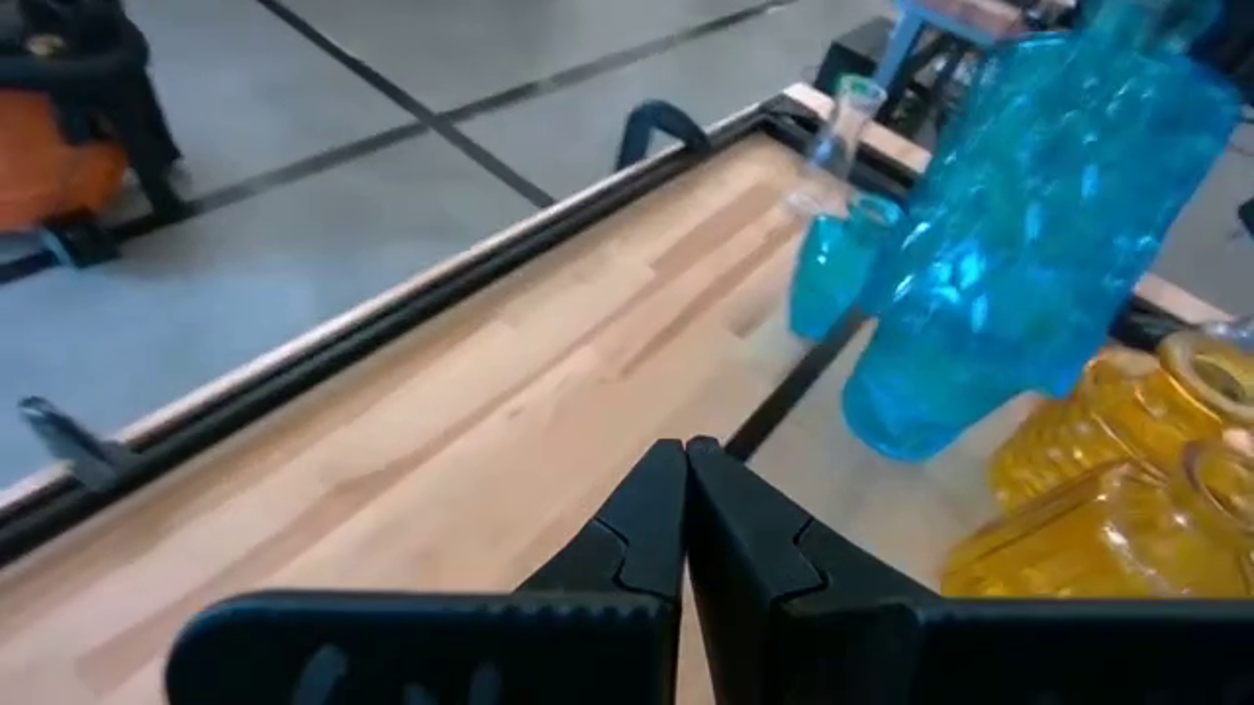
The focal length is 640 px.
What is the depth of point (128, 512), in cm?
35.6
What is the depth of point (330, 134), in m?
2.02
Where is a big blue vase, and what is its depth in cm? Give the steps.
Location: (1019, 216)
Edge pixels: (925, 172), (1125, 299)
Apparent size = sqrt((1125 - 925)^2 + (299 - 172)^2) = 237 px
Physical size: about 6.9 cm
Depth = focal length * physical size / apparent size = 640 * 6.9 / 237 = 18.6 cm
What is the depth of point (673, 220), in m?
0.65
